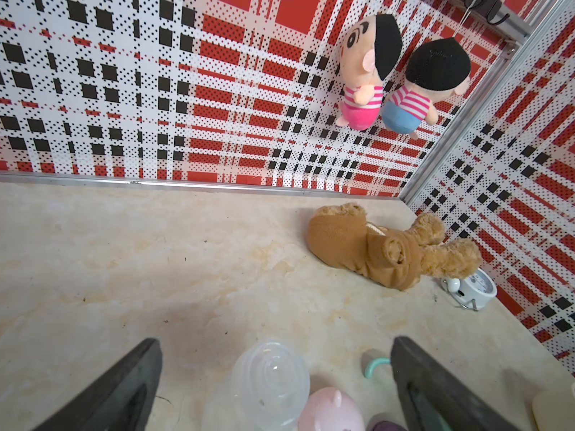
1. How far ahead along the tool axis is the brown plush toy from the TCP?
I'd say 243mm.
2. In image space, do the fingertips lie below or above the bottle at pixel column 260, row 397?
The fingertips appear above the bottle at pixel column 260, row 397 in the image.
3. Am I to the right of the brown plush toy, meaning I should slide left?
no
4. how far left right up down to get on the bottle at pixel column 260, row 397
Translate 9mm to the left and 83mm down.
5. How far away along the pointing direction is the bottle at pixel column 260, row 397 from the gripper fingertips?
Around 28mm to go.
